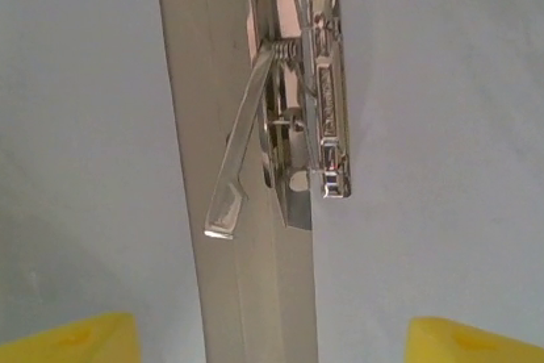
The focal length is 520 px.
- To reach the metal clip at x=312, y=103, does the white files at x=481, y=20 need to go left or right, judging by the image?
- left
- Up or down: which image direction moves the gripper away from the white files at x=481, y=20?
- down
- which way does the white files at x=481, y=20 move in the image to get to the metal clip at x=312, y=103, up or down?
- down
